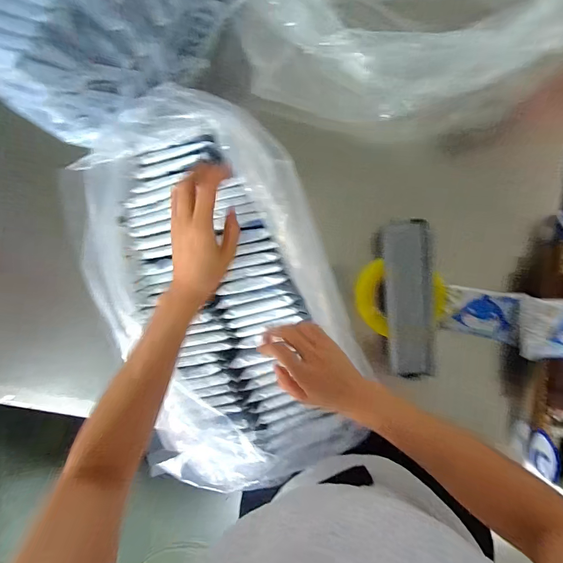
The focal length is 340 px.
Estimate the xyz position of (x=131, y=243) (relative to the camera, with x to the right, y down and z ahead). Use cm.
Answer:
(-26.0, -6.5, 58.5)

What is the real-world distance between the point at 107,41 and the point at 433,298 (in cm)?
59.1

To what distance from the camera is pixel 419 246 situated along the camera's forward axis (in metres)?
0.520

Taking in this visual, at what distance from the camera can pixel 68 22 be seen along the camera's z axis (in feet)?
1.304

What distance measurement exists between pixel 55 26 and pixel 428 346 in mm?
646

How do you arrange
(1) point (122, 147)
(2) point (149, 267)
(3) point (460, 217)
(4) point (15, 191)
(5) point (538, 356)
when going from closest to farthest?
(5) point (538, 356) < (1) point (122, 147) < (2) point (149, 267) < (3) point (460, 217) < (4) point (15, 191)

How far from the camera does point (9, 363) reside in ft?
2.740

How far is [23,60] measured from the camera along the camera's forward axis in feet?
1.232

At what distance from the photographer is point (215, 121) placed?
458 mm

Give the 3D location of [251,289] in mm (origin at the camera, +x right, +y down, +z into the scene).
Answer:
(-49, 13, 545)

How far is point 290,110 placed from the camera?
653mm

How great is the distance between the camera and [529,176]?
0.597m

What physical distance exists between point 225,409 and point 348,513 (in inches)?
13.54

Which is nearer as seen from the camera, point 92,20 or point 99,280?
point 92,20

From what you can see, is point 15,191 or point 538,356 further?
point 15,191

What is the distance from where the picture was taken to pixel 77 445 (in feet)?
1.111

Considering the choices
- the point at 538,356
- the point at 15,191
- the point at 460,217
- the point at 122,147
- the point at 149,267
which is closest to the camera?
the point at 538,356

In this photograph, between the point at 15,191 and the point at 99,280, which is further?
the point at 15,191

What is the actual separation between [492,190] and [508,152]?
70 mm

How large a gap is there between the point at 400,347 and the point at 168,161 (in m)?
0.496

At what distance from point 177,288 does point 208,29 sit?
0.517 m

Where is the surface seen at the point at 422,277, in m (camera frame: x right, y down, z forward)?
(0.219, -0.005, 0.525)

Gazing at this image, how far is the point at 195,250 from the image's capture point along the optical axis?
34.5 cm
